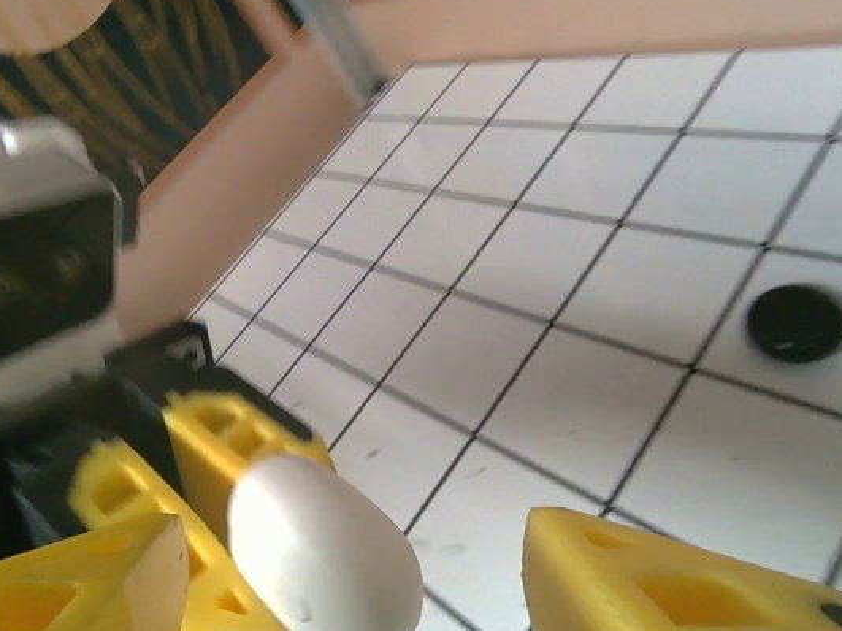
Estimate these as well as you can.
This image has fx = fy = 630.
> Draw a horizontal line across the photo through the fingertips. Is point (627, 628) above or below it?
below
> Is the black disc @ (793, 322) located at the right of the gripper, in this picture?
yep
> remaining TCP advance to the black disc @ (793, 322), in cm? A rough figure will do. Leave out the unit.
24
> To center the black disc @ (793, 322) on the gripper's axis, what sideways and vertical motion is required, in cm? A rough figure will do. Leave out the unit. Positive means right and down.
25, 9
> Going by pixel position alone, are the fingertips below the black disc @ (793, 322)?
yep
